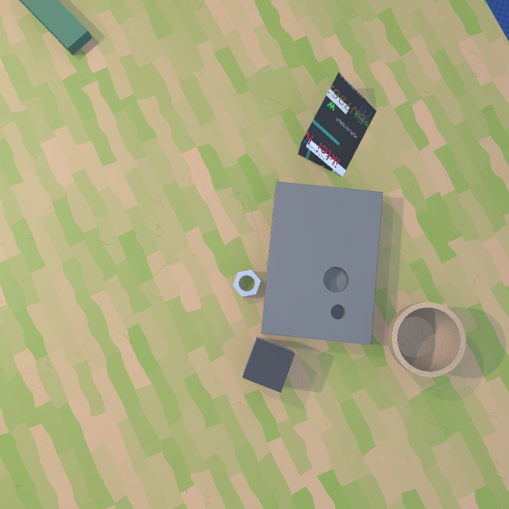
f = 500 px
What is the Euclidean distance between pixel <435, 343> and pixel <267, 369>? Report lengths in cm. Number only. 13.3
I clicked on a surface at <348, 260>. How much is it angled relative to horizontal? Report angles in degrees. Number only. 0
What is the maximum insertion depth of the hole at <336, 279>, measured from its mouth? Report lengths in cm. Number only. 1.0
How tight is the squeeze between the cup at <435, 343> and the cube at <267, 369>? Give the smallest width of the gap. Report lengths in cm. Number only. 6.9
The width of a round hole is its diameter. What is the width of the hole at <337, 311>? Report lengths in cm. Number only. 1.1
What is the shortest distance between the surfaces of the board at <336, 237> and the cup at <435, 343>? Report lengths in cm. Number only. 1.1
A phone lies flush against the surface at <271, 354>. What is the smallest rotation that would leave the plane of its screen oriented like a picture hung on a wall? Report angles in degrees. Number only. 90
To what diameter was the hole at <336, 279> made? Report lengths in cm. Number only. 1.9
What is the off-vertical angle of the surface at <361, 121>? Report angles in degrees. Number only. 54
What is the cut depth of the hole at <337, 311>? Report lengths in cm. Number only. 1.5
